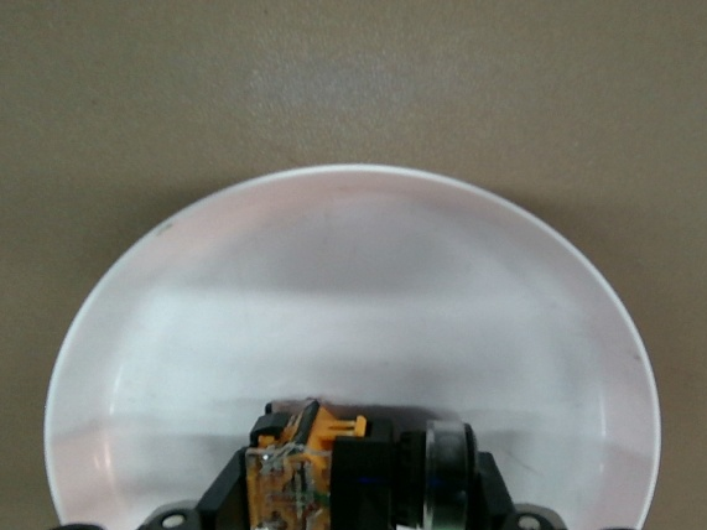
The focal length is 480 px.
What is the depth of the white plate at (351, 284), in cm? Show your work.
Physical size ≈ 17.0 cm
Edges: (61, 351), (644, 351)
Size in pixels = 644 - 61 = 583 px
Distance = focal length · physical size / size in pixels = 480 · 17.0 / 583 = 14.0 cm
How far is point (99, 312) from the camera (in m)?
0.137
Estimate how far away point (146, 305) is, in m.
0.145
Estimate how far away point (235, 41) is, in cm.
13.2
